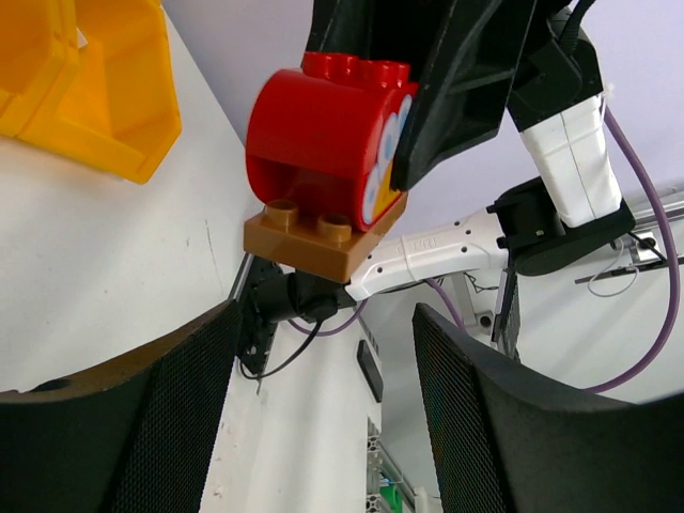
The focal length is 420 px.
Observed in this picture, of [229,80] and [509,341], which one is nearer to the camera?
[229,80]

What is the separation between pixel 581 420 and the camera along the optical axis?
4.5 centimetres

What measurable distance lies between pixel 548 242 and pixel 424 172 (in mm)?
369

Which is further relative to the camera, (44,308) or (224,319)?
(44,308)

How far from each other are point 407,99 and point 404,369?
110.2 cm

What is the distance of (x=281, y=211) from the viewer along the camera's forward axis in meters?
0.11

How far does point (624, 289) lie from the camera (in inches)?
35.72

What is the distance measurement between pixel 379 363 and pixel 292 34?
810 millimetres

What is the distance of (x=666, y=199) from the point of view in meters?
0.74

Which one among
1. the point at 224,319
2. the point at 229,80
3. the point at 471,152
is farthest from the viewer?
the point at 471,152

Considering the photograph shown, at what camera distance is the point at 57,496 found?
0.201 feet

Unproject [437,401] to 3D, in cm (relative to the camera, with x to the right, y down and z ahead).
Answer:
(2.6, 3.8, 11.2)

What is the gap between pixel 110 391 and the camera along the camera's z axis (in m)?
0.07

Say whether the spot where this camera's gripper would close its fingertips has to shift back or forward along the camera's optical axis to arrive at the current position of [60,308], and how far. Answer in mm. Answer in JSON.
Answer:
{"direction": "forward", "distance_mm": 171}

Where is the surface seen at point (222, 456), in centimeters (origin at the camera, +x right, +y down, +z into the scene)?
(-12.5, 21.0, 44.2)

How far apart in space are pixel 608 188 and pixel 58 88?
0.46m

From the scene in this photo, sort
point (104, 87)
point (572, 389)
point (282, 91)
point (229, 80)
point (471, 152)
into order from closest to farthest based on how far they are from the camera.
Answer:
1. point (572, 389)
2. point (282, 91)
3. point (104, 87)
4. point (229, 80)
5. point (471, 152)

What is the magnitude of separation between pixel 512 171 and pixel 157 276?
621mm

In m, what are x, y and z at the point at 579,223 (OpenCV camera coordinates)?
(0.244, -0.036, 0.423)

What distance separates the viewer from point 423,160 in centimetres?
12.8

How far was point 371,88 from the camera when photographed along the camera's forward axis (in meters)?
0.10

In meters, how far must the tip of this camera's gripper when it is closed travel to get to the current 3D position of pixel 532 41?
0.20

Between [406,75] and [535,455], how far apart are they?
0.319ft

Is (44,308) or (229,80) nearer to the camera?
(44,308)

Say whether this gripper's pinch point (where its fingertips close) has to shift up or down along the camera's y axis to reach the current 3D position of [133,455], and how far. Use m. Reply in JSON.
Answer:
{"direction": "down", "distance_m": 0.019}

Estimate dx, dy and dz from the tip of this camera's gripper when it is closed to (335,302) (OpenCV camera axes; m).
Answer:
(-0.001, 0.037, 0.378)

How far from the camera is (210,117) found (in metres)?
0.62
